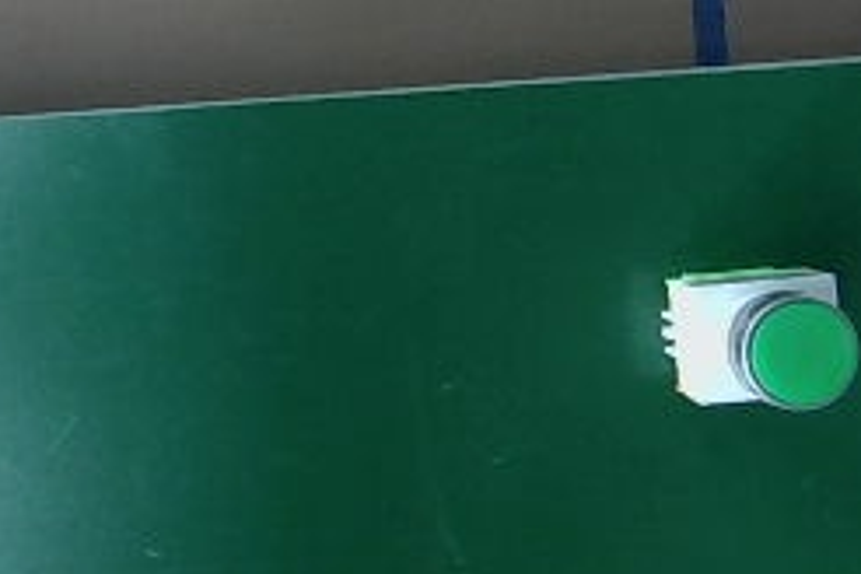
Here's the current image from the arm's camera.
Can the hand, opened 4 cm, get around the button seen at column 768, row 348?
Yes.

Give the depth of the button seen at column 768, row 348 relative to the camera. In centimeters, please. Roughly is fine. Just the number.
38

